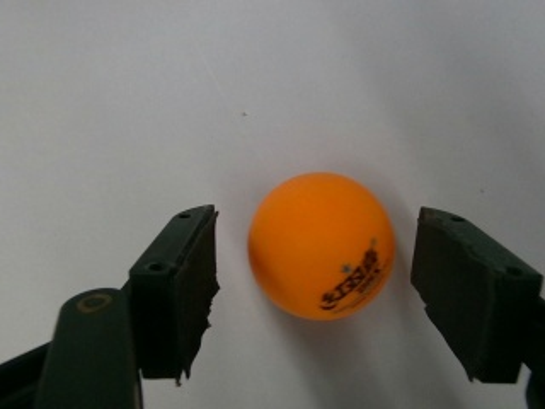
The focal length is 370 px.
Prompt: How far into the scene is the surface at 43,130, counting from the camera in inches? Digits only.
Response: 5.7

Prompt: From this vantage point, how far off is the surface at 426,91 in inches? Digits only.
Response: 4.9

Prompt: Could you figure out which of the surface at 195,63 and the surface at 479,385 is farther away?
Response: surface at 195,63

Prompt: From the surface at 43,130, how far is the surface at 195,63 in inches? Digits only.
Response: 2.6

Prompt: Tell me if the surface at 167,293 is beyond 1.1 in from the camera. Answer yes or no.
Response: yes

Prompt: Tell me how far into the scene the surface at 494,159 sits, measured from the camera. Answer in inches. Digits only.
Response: 4.6

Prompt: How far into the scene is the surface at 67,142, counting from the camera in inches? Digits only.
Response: 5.6

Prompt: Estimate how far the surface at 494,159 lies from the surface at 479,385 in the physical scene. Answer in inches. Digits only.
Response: 2.7

